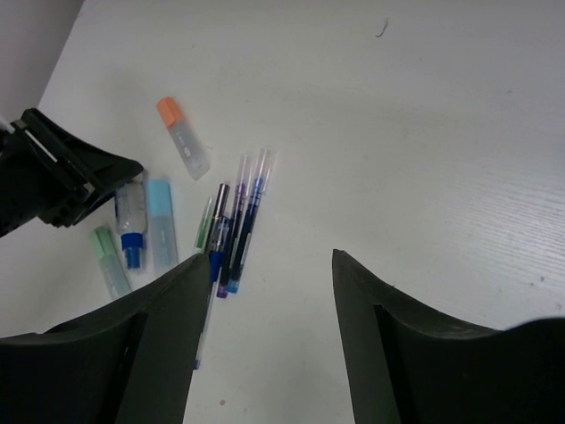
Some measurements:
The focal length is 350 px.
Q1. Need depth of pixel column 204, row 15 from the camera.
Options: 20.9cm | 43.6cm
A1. 43.6cm

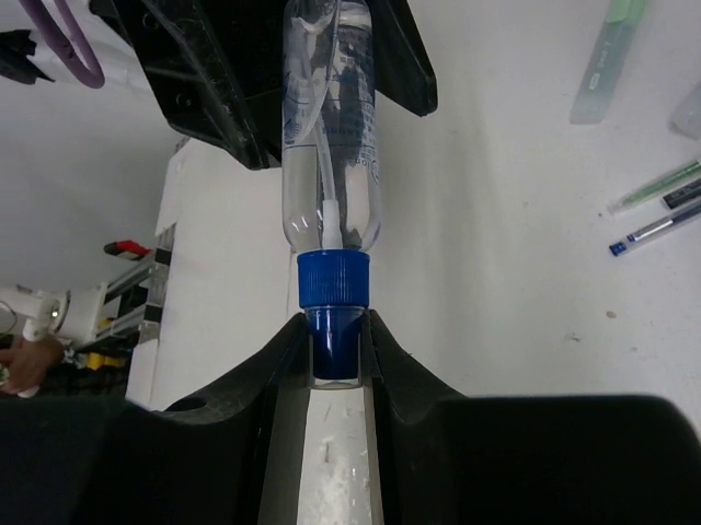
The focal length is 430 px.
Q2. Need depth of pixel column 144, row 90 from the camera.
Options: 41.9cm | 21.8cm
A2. 41.9cm

